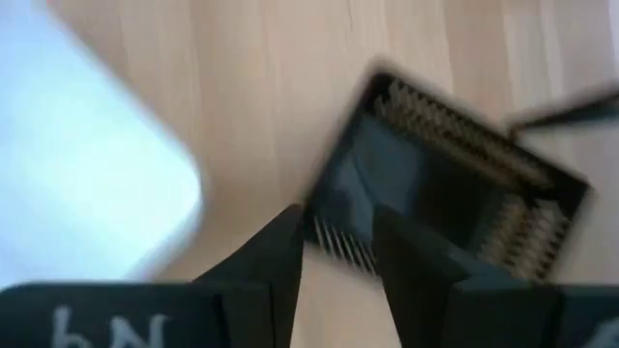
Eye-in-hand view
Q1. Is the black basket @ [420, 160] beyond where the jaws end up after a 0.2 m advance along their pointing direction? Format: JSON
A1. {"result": false}

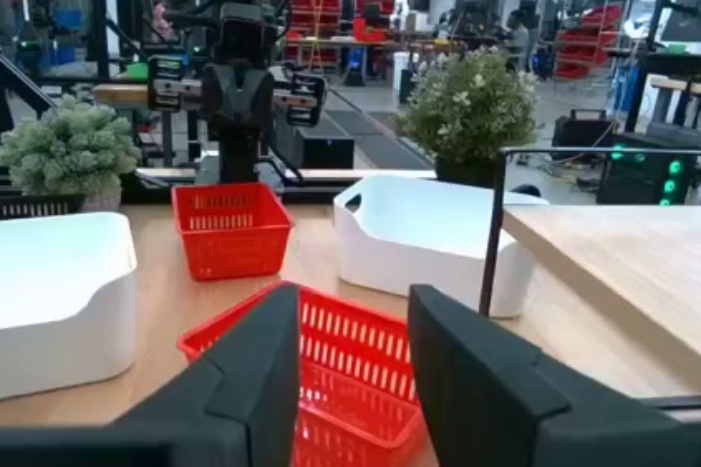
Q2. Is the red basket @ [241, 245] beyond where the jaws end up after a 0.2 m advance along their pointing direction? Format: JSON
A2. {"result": true}

